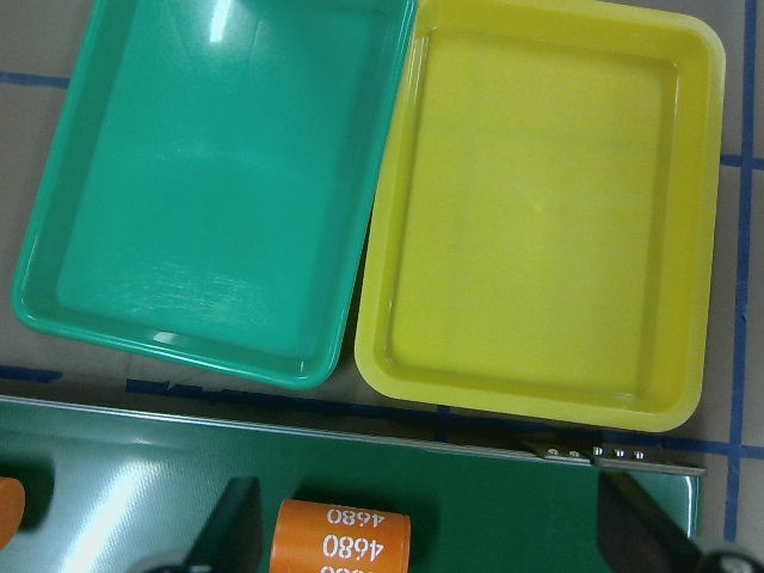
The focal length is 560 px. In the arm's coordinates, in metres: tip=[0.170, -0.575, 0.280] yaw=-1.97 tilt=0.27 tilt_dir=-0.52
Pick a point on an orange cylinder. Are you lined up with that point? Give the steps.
Orange cylinder: pixel (319, 537)
Spot straight below the gripper: (390, 417)
Gap right in the image ~ -0.048 m
Gap up in the image ~ -0.064 m
Image right, in the arm's axes = (cos(yaw), sin(yaw)) = (cos(-1.97), sin(-1.97)) = (-0.389, -0.921)
Image up, in the arm's axes = (-sin(yaw), cos(yaw)) = (0.921, -0.389)
Move = gap right * image right + gap up * image up = -0.048 * (-0.389, -0.921) + (-0.064) * (0.921, -0.389) = (-0.040, 0.069) m
Goal = tip + move = (0.170, -0.575) + (-0.040, 0.069) = (0.130, -0.506) m
Length of the move = sqrt((-0.040)**2 + 0.069**2) = 0.080 m
Lined up (within 0.02 m)? 0.080 >= 0.02, so no
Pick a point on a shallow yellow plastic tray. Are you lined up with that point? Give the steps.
Shallow yellow plastic tray: pixel (537, 279)
Spot straight below the gripper: (390, 417)
Gap right in the image ~ 0.120 m
Gap up in the image ~ 0.105 m
Image right, in the arm's axes = (cos(yaw), sin(yaw)) = (cos(-1.97), sin(-1.97)) = (-0.389, -0.921)
Image up, in the arm's axes = (-sin(yaw), cos(yaw)) = (0.921, -0.389)
Move = gap right * image right + gap up * image up = 0.120 * (-0.389, -0.921) + 0.105 * (0.921, -0.389) = (0.050, -0.151) m
Goal = tip + move = (0.170, -0.575) + (0.050, -0.151) = (0.220, -0.726) m
Length of the move = sqrt(0.050**2 + (-0.151)**2) = 0.159 m
Lined up (within 0.02 m)? 0.159 >= 0.02, so no
